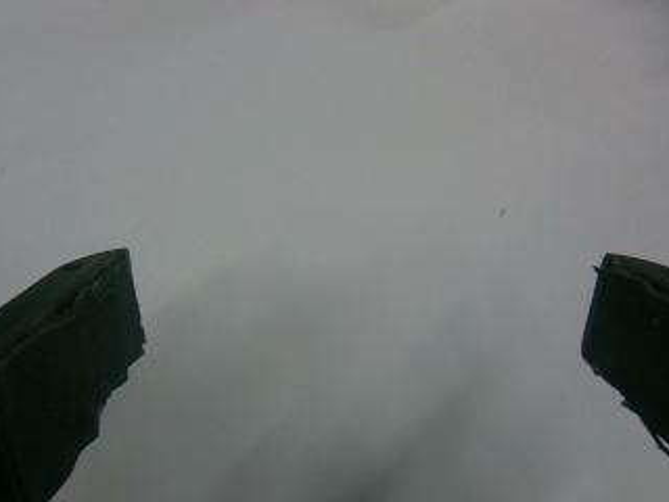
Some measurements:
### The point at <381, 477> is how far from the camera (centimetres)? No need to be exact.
About 13 cm.

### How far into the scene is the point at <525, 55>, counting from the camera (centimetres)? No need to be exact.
Depth: 27 cm.

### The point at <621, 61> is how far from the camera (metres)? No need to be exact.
Somewhere near 0.28 m.

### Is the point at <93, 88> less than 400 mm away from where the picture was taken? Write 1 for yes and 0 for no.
1

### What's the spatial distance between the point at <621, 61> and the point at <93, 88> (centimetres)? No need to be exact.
About 30 cm, straight-line.

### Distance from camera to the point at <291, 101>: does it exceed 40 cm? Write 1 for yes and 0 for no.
0

